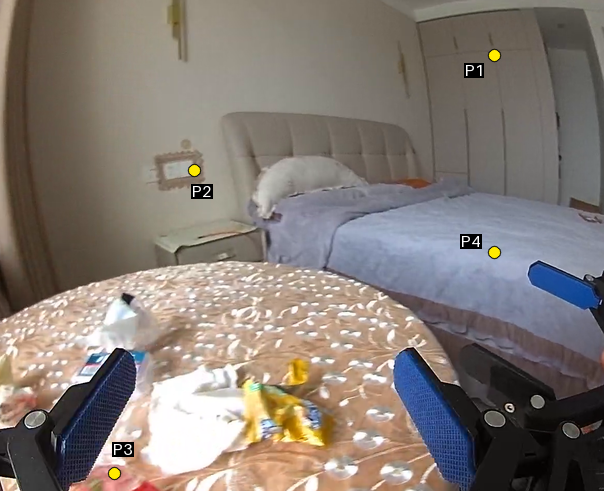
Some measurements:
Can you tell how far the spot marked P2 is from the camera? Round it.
164 centimetres.

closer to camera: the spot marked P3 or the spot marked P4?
The spot marked P3.

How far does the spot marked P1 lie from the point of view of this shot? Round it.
244 centimetres.

